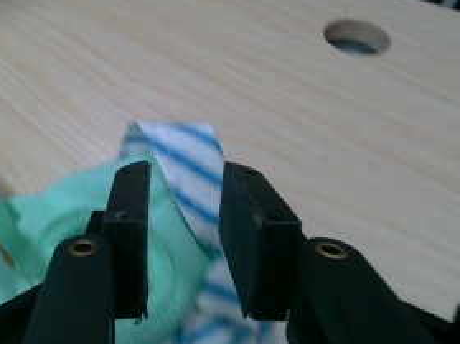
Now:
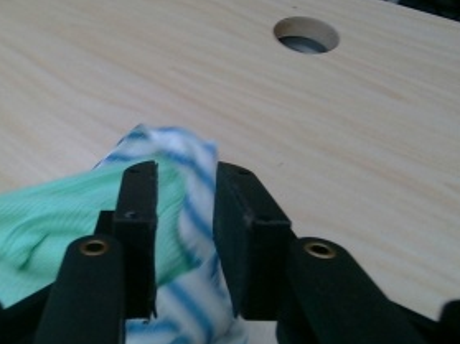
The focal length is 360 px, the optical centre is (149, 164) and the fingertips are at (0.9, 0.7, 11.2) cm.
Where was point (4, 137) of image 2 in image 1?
[65, 119]
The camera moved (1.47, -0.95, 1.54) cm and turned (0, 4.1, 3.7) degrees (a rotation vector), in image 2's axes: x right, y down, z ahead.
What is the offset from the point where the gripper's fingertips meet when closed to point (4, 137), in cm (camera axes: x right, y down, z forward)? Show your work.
In image 1: (65, 119)
Lens distortion: small
Corrected for the turn = (65, 119) rotated by (0, -4.1, -3.7) degrees = (35, 125)
Disparity in x = 35 - 4 = 31 px
Pixels from centre = 35 - 149 = -114 px
Depth = (focal length × move right - pixels from centre × move ahead) / disparity = (360 × 1.47 - (-114) × 1.54) / 31 = (529.2 - (-175.56)) / 31 = 704.76 / 31 = 22.7 cm
Right of the camera = (x - centre x) × depth / focal length = (4 - 149) × 22.7 / 360 = -9.1 cm
Down from the camera = (y - centre y) × depth / focal length = (137 - 164) × 22.7 / 360 = -1.7 cm
Offset = (right, down, depth) - fingertips = (-9.1, -1.7, 22.7) - (0.9, 0.7, 11.2) = (-10.0, -2.4, 11.5) cm
Between the fingers? no
